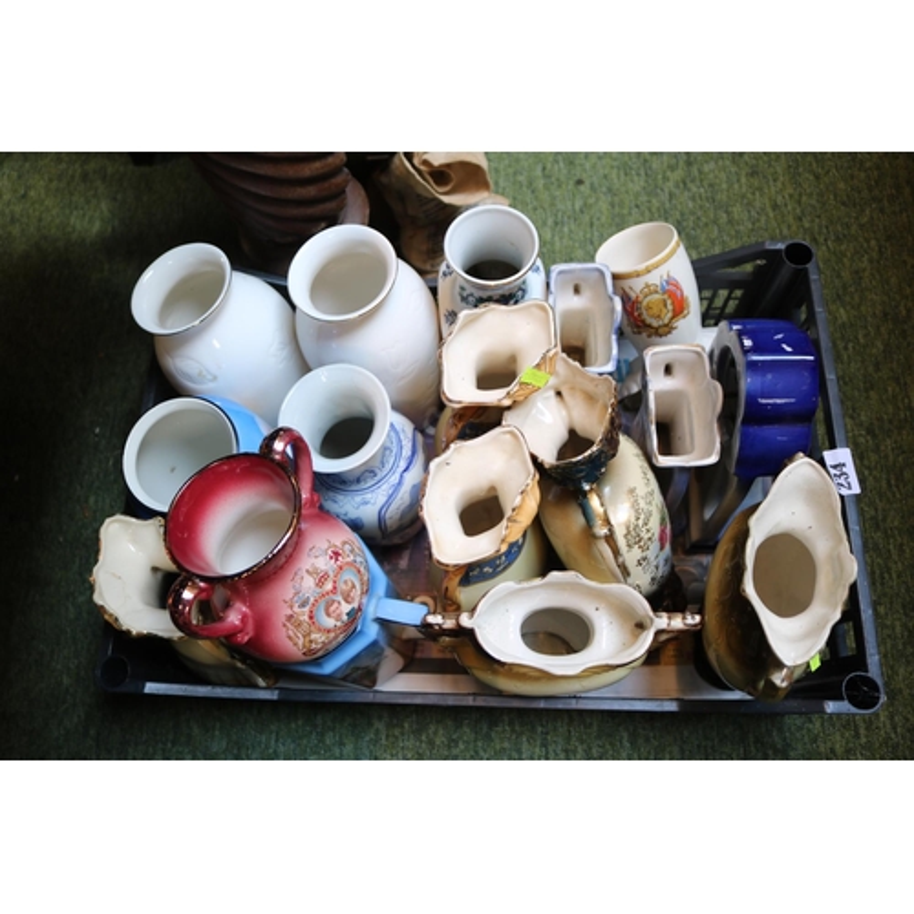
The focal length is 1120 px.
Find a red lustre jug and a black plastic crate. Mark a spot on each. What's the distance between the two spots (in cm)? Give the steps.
Red lustre jug: at (264, 556), depth ≈ 72.0 cm
Black plastic crate: at (662, 668), depth ≈ 88.4 cm
Gap across the image ≈ 30.4 cm
Depth gap = 88.4 - 72.0 = 16.4 cm
Total distance = sqrt(gap across the image^2 + depth gap^2) = sqrt(30.4^2 + 16.4^2) = 34.5 cm
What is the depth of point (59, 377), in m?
1.155
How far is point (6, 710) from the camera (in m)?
1.011
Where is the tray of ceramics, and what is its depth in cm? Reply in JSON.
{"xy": [680, 591], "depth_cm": 86.9}
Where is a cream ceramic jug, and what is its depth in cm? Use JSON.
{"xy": [777, 584], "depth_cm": 80.9}
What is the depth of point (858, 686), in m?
0.779
